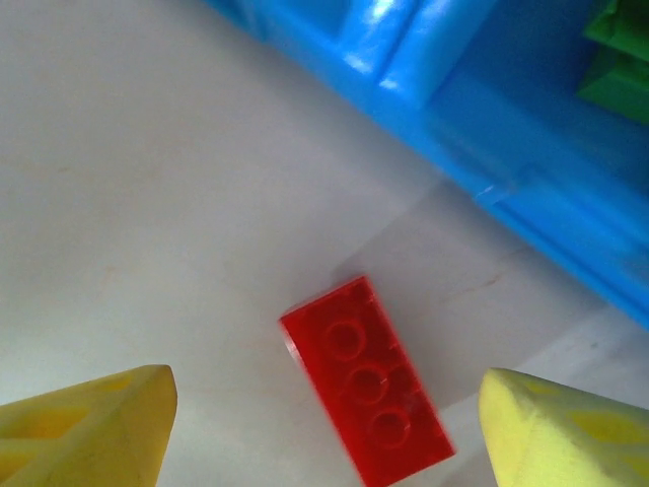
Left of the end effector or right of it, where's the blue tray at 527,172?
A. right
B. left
A
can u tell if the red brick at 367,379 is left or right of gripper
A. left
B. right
B
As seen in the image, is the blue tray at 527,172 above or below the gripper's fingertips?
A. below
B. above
B
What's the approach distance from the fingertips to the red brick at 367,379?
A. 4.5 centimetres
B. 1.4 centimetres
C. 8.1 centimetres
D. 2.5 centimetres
D
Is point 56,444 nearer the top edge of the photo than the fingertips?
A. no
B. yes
A
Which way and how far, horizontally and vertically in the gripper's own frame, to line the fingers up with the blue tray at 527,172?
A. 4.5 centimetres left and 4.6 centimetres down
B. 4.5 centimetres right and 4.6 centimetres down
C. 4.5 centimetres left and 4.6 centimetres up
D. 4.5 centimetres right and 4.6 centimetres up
D
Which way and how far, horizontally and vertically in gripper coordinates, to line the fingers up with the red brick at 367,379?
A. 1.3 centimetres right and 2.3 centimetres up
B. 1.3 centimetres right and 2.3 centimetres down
B
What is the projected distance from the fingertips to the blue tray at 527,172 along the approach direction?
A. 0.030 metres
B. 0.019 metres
B
